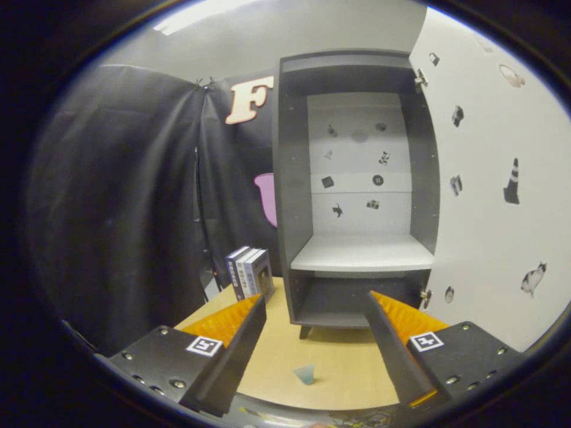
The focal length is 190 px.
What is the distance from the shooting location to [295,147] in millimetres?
492

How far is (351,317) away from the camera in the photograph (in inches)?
16.86

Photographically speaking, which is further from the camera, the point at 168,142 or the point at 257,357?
the point at 168,142

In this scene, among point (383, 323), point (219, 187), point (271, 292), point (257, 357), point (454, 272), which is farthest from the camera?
point (219, 187)

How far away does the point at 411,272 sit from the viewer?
478 millimetres

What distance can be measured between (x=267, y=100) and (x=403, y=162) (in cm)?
68.4

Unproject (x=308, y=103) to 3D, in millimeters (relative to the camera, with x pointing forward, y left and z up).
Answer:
(634, -71, 487)

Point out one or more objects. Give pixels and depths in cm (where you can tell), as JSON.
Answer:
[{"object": "table", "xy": [323, 356], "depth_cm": 39.8}, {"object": "shelf", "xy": [362, 254], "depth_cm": 44.4}, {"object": "cabinet door", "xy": [496, 178]}]

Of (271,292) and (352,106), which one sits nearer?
(352,106)

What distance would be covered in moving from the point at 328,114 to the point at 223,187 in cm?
59.9

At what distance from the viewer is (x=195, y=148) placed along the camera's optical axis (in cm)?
91.7

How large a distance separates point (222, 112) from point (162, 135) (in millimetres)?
341

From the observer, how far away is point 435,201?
1.185 ft

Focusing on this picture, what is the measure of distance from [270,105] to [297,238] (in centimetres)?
72.2

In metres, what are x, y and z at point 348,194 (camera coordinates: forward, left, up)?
(0.640, -0.213, 0.078)

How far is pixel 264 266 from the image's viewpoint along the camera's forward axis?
723mm

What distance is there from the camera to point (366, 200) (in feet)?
2.038

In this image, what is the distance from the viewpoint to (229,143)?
86.7 centimetres
